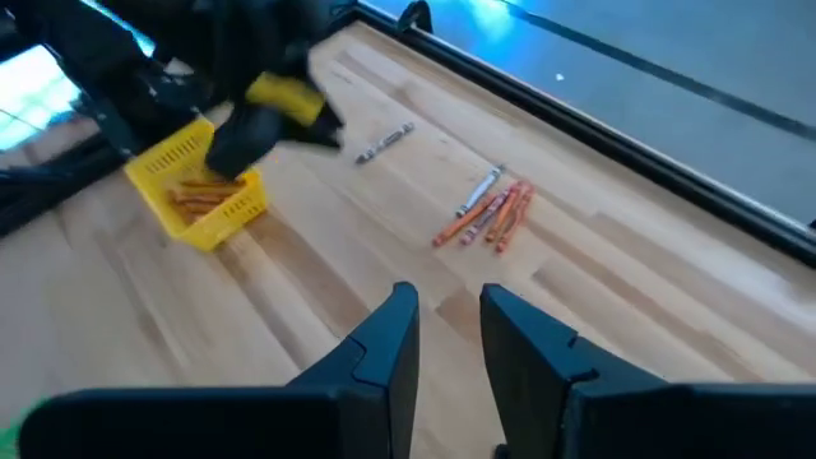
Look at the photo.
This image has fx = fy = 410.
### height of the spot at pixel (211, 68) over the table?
9.2 inches

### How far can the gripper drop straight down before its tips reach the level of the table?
11.3 inches

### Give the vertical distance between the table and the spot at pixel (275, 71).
8.6 inches

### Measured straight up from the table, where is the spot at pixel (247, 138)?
8.7 inches

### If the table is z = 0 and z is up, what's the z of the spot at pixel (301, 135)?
6.6 inches

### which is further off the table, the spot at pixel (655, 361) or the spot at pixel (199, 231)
The spot at pixel (199, 231)

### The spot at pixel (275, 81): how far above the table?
8.4 inches

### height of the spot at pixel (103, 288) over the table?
0.0 inches

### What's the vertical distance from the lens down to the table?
15.3 inches

